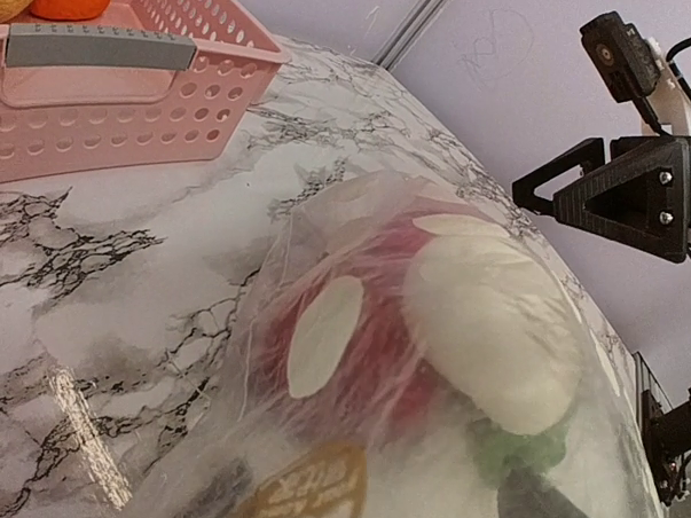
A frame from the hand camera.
Which vertical adjustment, up or down in the camera picture, aims the jaws straight at the grey handle at x=143, y=46?
Answer:
up
Lateral shift needed to align the end effector with the grey handle at x=143, y=46? [cm] No need to be exact. Just the number. Use signs: + is right.
Answer:
-9
Ignoring left-right and up-down, how far ahead of the fingers along the gripper's axis is the grey handle at x=143, y=46? [cm] No need to be exact. Just the number.
Answer:
8
